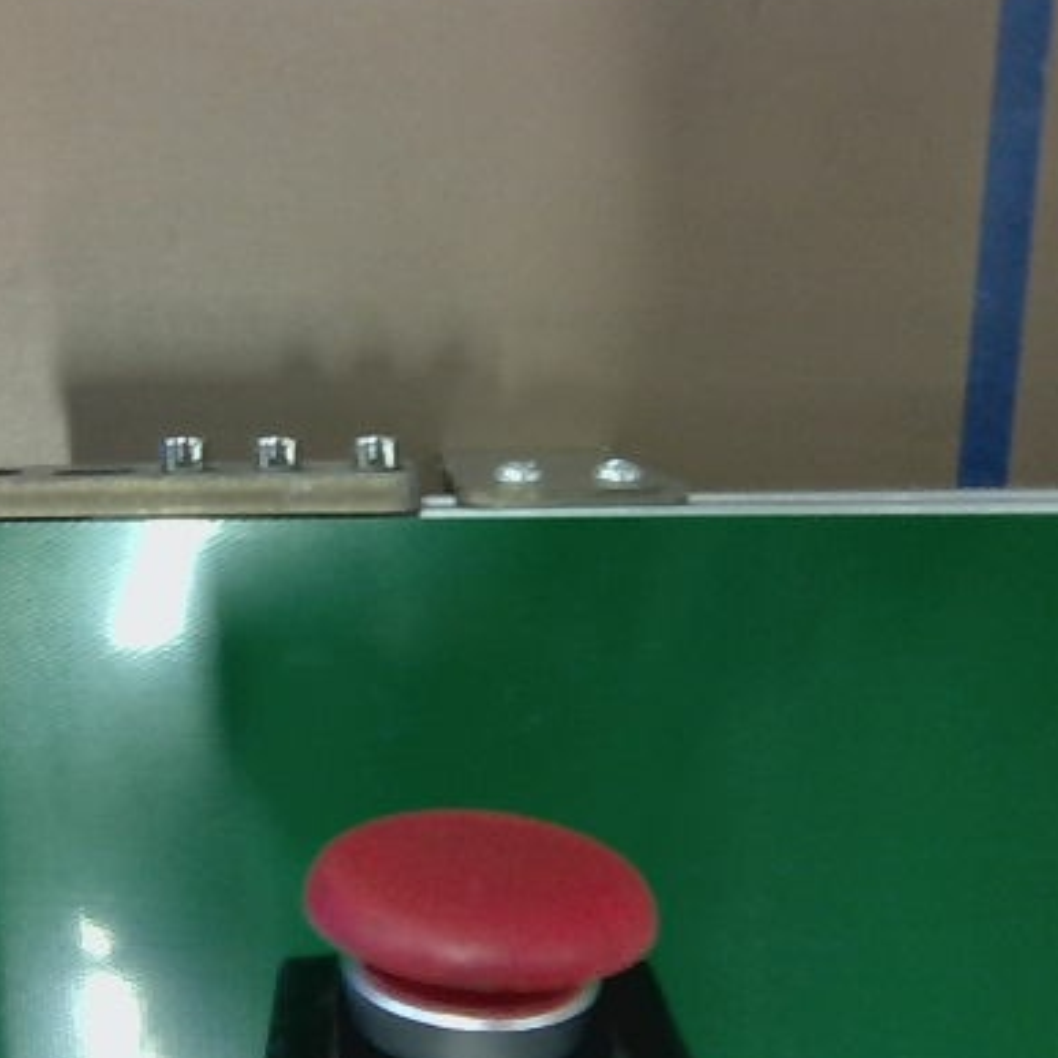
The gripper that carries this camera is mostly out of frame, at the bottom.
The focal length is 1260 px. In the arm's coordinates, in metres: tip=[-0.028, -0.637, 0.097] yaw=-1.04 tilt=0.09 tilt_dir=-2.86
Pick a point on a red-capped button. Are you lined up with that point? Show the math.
Red-capped button: pixel (490, 903)
Going straight down, the gripper lands at: (482, 1032)
Gap right in the picture ≈ 0.000 m
Gap up in the picture ≈ 0.024 m
Picture right, in the arm's axes = (cos(yaw), sin(yaw)) = (cos(-1.04), sin(-1.04)) = (0.506, -0.862)
Picture up, in the arm's axes = (-sin(yaw), cos(yaw)) = (0.862, 0.506)
Move = gap right × picture right + gap up × picture up = 0.000 × (0.506, -0.862) + 0.024 × (0.862, 0.506) = (0.021, 0.012) m
Goal = tip + move = (-0.028, -0.637) + (0.021, 0.012) = (-0.007, -0.625) m
Distance to move = √(0.021² + 0.012²) = 0.024 m
Lined up (within 0.02 m)? 0.024 ≥ 0.02, so no
